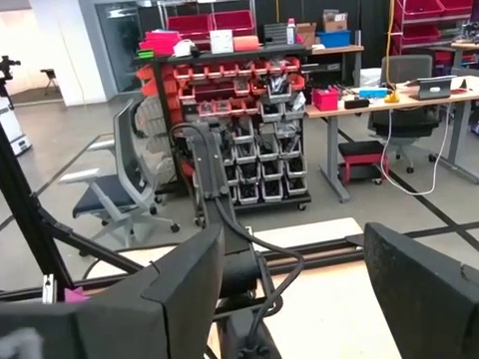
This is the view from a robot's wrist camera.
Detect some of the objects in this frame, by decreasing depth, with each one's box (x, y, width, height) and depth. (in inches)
- cardboard box: [323, 10, 24, 22], 199.3 in
- red storage bin: [392, 25, 49, 27], 198.7 in
- cardboard box: [296, 23, 20, 25], 193.7 in
- blue plastic bin: [316, 31, 34, 17], 193.4 in
- wooden desk: [311, 45, 53, 41], 189.7 in
- gray office chair: [369, 55, 70, 119], 117.9 in
- red step stool: [338, 141, 51, 43], 112.7 in
- red storage bin: [312, 89, 27, 22], 95.2 in
- black storage bin rack: [135, 45, 176, 167], 90.9 in
- white box: [210, 30, 24, 24], 85.1 in
- gray office chair: [59, 100, 121, 147], 85.0 in
- wooden desk: [87, 218, 313, 141], 26.5 in

